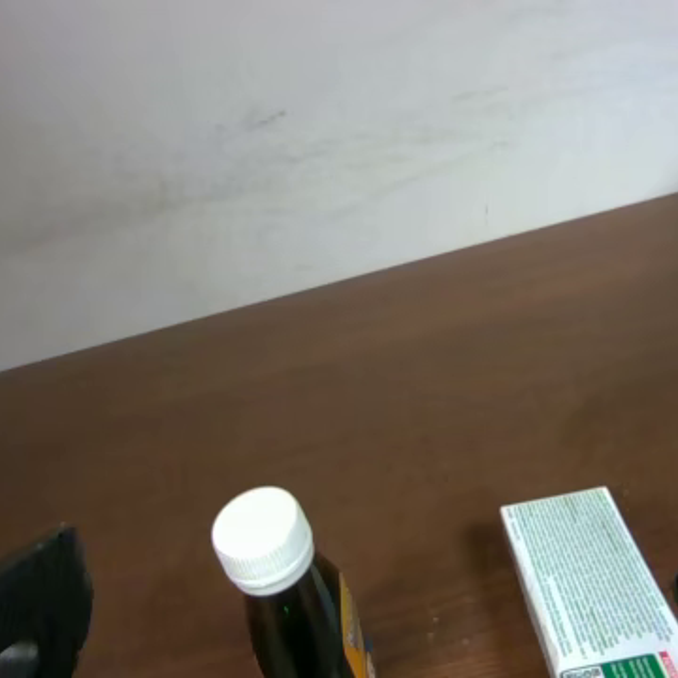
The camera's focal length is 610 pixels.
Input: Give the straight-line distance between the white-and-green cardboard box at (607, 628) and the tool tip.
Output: The straight-line distance between the gripper tips and the white-and-green cardboard box at (607, 628) is 17.4 cm.
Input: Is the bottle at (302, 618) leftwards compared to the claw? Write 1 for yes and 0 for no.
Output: 1
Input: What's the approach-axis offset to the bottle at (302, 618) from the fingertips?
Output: The forward distance from the fingertips along the approach axis to the bottle at (302, 618) is 5.7 cm.
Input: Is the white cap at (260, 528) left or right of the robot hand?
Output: To center on the white cap at (260, 528), the arm must translate left.
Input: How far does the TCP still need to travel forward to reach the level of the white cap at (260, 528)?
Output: Along where the gripper points, the separation between its tips and the white cap at (260, 528) is 6.1 cm.
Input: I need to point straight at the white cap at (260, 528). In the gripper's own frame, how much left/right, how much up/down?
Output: In the gripper frame, pointing the fingers straight at the white cap at (260, 528) calls for a shift of 3.6 cm left and 5.2 cm down.
